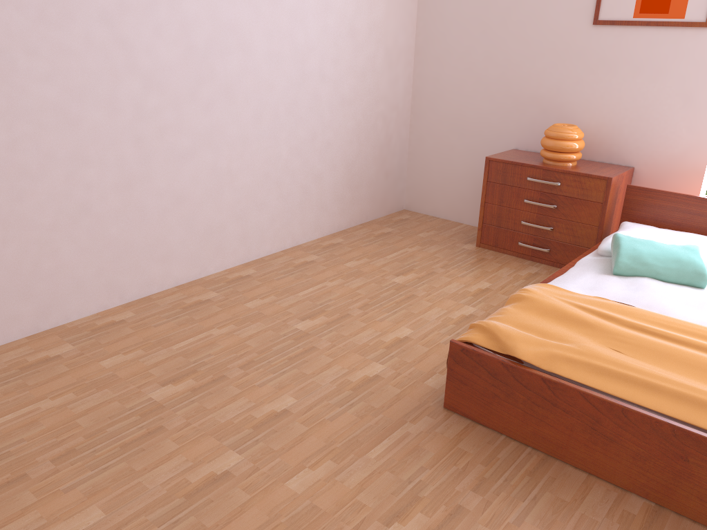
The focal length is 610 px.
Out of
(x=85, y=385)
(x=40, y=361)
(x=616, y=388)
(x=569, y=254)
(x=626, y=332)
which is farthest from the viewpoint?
(x=569, y=254)

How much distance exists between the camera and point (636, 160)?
3795 millimetres

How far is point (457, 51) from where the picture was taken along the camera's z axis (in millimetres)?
4372

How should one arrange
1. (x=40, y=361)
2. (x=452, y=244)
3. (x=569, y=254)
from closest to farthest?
(x=40, y=361), (x=569, y=254), (x=452, y=244)

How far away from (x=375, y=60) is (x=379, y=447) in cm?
295

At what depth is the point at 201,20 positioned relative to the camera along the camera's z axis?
10.2ft

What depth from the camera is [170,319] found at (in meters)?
3.04

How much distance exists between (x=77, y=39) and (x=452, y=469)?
235 centimetres

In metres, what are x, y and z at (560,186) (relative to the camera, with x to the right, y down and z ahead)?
(1.26, -0.48, 3.73)

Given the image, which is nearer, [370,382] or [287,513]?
[287,513]

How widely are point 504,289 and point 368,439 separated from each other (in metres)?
1.63

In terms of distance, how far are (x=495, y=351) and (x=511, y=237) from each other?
191cm

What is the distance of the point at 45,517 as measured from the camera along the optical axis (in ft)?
5.92

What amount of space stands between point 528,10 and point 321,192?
1.79m

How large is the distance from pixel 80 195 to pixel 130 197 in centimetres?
26

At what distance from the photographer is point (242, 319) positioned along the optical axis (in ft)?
10.0

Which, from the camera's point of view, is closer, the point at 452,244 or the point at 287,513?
the point at 287,513

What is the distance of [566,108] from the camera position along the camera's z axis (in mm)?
3986

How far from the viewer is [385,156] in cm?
464

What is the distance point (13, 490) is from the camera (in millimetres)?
1905

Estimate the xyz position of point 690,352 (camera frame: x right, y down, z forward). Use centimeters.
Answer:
(119, 31, 216)

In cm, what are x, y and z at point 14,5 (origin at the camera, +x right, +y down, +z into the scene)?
(-135, -103, 245)
